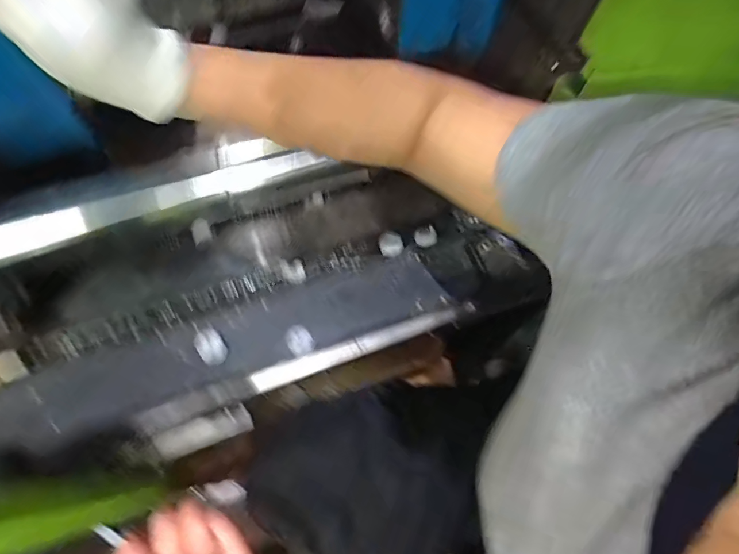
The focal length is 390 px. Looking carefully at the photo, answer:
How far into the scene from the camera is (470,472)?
1.435 feet

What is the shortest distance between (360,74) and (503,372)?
337 millimetres

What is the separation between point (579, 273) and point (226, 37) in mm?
808

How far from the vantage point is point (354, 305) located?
51.4cm

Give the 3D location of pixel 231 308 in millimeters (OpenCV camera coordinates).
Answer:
(-174, 40, 496)

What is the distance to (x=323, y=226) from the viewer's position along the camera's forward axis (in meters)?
0.533

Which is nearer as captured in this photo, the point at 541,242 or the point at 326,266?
the point at 541,242

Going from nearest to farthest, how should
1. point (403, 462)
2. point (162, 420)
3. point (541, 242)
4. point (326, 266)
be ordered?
point (541, 242) → point (162, 420) → point (403, 462) → point (326, 266)

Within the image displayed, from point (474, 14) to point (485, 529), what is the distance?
1.551 feet

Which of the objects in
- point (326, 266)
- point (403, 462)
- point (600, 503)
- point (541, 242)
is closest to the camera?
point (600, 503)

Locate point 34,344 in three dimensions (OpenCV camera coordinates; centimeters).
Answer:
(-39.8, 8.0, 46.7)

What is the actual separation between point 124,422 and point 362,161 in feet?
1.084

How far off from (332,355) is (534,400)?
217 millimetres

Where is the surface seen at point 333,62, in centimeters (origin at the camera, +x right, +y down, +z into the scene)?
(-2.8, -16.7, 30.6)

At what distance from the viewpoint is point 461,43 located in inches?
18.72

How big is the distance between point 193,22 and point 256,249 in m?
0.514

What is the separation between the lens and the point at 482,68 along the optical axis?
0.472m

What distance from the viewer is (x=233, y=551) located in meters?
0.264

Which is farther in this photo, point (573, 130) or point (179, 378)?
point (179, 378)

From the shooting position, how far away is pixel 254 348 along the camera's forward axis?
48.1cm

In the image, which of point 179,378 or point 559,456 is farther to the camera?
point 179,378

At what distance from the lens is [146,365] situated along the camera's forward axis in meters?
0.473

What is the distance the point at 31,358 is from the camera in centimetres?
46.6
